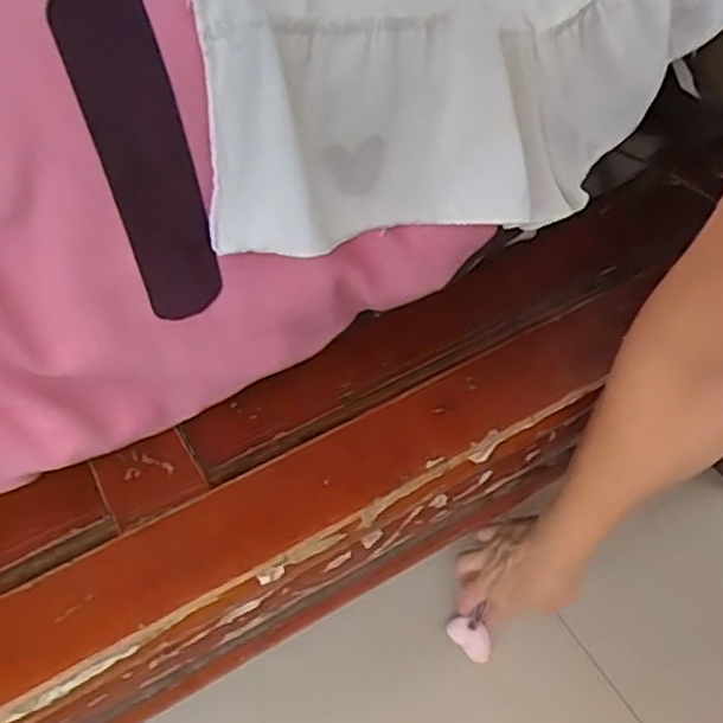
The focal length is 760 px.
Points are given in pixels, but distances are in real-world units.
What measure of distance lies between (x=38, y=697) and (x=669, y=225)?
20.20 inches

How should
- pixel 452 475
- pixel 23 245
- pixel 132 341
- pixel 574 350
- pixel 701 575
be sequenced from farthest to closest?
pixel 701 575 → pixel 574 350 → pixel 452 475 → pixel 132 341 → pixel 23 245

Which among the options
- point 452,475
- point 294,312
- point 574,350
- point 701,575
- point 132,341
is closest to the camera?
point 132,341

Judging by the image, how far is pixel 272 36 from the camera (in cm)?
28.9

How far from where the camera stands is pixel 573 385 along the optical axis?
46.9cm

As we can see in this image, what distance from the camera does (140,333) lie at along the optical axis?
0.353 m

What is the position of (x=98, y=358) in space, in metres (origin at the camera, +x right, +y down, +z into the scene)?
(-0.121, -0.001, 0.349)

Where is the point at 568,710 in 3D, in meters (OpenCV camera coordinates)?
(0.206, 0.348, 0.757)

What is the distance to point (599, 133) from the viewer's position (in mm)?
464

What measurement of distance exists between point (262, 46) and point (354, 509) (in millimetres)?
242

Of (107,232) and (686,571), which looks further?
(686,571)

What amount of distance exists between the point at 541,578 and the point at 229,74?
41.2 cm

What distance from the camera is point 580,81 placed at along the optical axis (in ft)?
1.430

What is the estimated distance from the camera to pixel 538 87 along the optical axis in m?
0.403

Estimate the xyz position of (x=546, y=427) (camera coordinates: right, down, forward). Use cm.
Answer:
(11.3, 4.0, 46.3)

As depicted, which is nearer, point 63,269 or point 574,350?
point 63,269

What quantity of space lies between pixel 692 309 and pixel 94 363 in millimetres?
272

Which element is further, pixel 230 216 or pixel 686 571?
pixel 686 571

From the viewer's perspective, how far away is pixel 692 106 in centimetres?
66.5

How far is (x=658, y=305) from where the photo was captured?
0.360 m

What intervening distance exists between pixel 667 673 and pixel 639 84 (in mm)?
552

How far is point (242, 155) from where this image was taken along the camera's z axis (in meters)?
0.309

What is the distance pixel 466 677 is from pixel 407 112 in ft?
1.963
